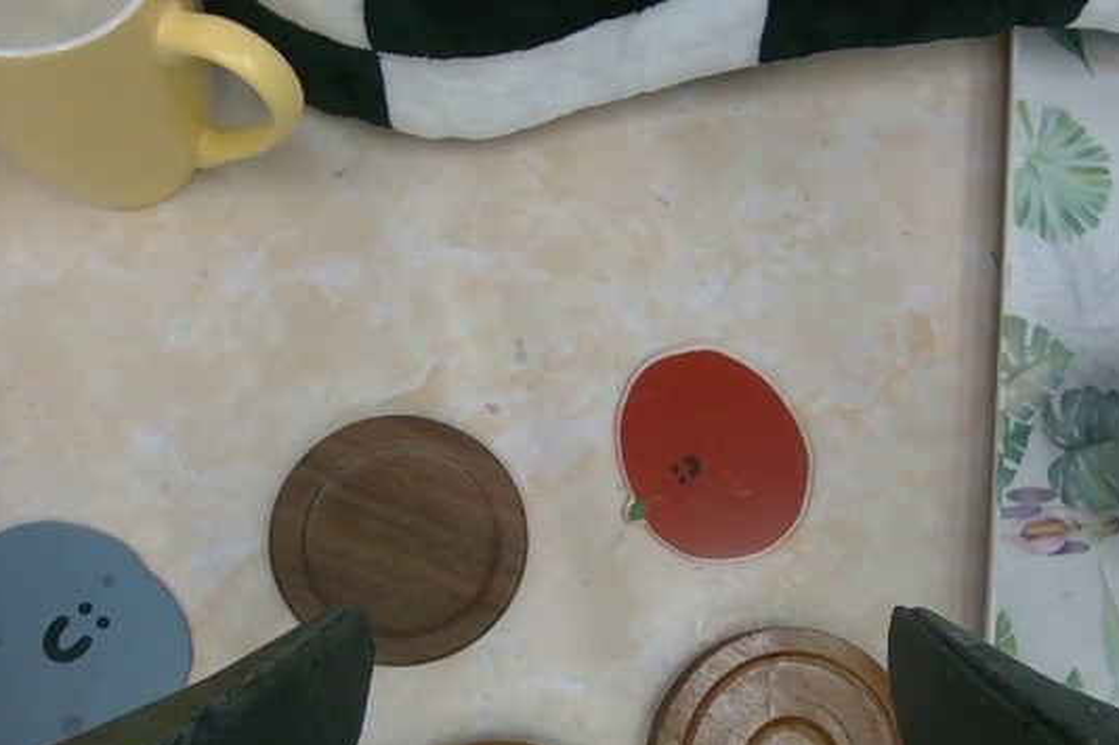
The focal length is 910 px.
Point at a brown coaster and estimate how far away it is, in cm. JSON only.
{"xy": [397, 515], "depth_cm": 32.5}
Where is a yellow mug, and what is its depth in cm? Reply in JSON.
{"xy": [76, 74], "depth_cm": 24.2}
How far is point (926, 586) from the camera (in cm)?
37.3
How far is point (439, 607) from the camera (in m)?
0.323
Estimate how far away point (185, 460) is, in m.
0.317
